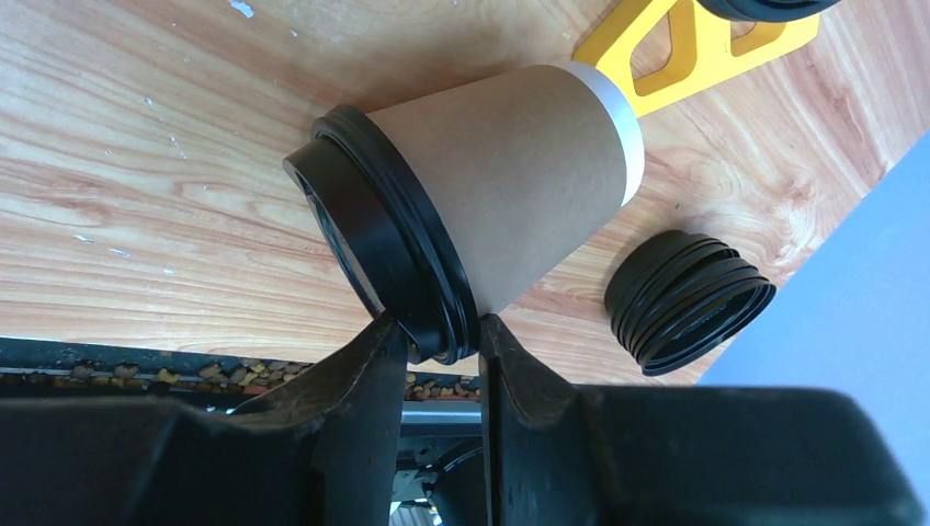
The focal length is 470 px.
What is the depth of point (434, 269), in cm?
12.5
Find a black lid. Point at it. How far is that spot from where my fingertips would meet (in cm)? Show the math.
Where the fingertips would meet: pixel (441, 317), depth ~ 14.9 cm
Black lid: pixel (376, 214), depth ~ 12.4 cm
Ahead = object depth - fingertip depth = 12.4 - 14.9 = -2.5 cm
Right of the fingertips ~ -1.6 cm
Down from the fingertips ~ -3.0 cm
Straight-line distance = sqrt(ahead**2 + right**2 + down**2) = sqrt((-2.5)**2 + (-1.6)**2 + (-3.0)**2) = 4.2 cm
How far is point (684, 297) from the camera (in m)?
0.266
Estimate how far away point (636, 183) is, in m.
0.171
